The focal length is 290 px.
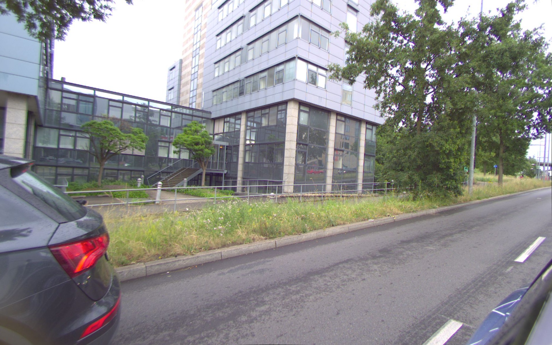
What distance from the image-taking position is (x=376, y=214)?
8.55 metres

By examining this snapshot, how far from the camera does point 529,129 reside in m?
21.5

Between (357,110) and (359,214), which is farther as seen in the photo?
(357,110)

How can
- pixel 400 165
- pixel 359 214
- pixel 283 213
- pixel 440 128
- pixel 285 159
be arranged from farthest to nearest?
pixel 285 159 → pixel 400 165 → pixel 440 128 → pixel 359 214 → pixel 283 213

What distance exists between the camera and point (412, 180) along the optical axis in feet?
41.2

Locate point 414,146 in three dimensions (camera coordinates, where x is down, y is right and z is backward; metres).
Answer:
(-1.00, 6.53, -13.10)

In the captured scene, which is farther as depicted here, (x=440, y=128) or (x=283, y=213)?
(x=440, y=128)

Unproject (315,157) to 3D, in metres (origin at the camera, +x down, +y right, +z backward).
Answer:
(-1.02, 3.98, -26.06)

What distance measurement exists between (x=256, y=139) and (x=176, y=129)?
10.5 metres

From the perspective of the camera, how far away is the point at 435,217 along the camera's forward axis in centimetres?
939

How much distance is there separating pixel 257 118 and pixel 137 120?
616 inches

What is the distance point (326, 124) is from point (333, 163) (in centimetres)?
362

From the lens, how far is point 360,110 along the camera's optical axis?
2892cm

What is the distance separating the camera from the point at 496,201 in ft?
48.5

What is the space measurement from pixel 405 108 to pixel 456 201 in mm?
4701

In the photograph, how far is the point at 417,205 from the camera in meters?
10.6

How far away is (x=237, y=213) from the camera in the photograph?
21.9 feet

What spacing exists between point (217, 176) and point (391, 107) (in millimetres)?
25931

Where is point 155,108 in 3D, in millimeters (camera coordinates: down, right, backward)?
(-6428, -12774, -31233)

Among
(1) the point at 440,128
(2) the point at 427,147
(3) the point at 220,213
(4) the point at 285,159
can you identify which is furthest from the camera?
(4) the point at 285,159

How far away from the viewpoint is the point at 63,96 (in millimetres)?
26252

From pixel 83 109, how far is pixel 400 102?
2792 centimetres

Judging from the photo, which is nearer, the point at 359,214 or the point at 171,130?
the point at 359,214
